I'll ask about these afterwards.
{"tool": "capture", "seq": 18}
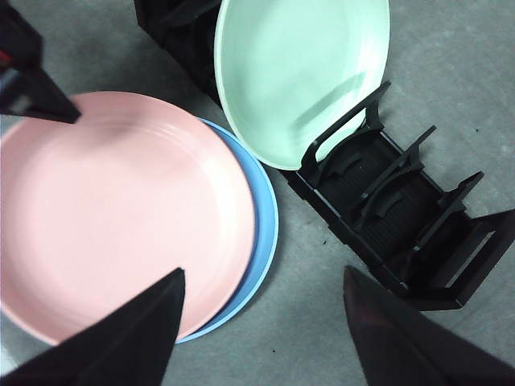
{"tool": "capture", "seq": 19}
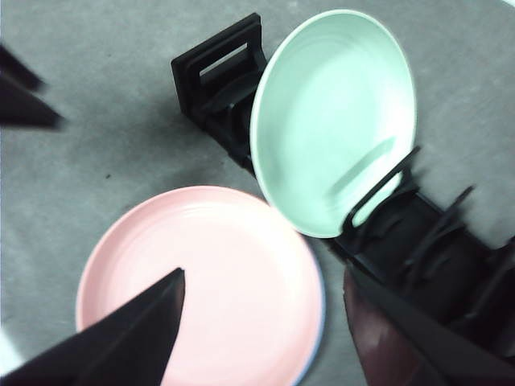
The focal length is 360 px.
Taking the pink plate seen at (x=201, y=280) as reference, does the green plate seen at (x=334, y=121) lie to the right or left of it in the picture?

right

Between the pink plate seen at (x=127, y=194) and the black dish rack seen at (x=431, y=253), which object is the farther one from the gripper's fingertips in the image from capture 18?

black dish rack

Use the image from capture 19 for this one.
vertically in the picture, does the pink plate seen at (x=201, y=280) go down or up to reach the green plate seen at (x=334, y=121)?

up

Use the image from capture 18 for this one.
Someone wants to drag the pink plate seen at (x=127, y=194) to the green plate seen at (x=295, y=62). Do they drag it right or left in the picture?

right

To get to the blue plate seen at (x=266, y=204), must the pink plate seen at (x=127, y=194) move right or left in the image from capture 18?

right

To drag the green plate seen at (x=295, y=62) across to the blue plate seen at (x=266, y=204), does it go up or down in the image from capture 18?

down

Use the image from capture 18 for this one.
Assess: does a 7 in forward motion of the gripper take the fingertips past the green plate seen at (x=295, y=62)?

No

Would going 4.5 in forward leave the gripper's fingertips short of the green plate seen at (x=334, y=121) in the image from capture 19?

Yes

